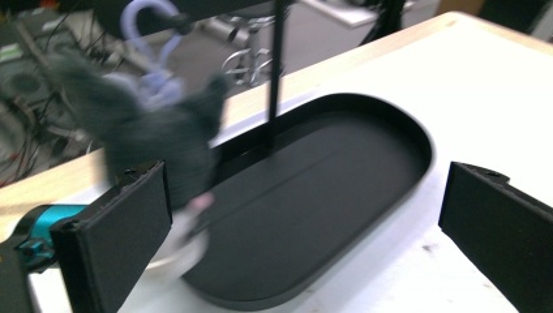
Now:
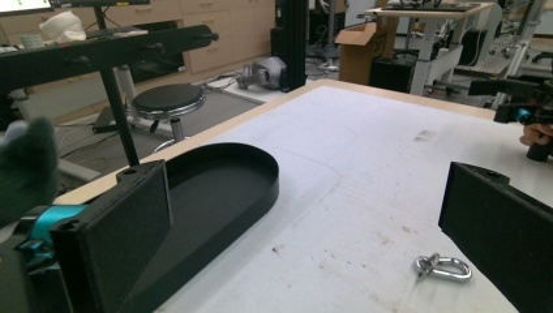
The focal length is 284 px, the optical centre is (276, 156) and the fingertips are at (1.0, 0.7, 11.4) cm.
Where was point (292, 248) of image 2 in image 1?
[448, 251]
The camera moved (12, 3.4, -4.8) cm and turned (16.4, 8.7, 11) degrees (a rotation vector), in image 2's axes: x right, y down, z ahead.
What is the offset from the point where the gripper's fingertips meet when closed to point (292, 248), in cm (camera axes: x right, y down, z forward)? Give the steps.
In image 1: (448, 251)
Lens distortion: small
With the camera's turn undone = (448, 251) rotated by (-16.4, -8.7, -11) degrees = (434, 305)
Shift in x = 434 - 292 = 142 px
Pixels from centre = 434 - 276 = 158 px
Depth = (focal length * move right - pixels from centre * move ahead) / shift = (284 * 12 - 158 * (-4.8)) / 142 = (3408 - (-758.4)) / 142 = 4166.4 / 142 = 29.3 cm
Right of the camera = (x - centre x) * depth / focal length = (292 - 276) * 29.3 / 284 = 1.7 cm
Down from the camera = (y - centre y) * depth / focal length = (248 - 156) * 29.3 / 284 = 9.5 cm
Offset = (right, down, depth) - fingertips = (1.7, 9.5, 29.3) - (1.0, 0.7, 11.4) = (0.7, 8.8, 17.9) cm
Would the fingertips close on that exact spot? no
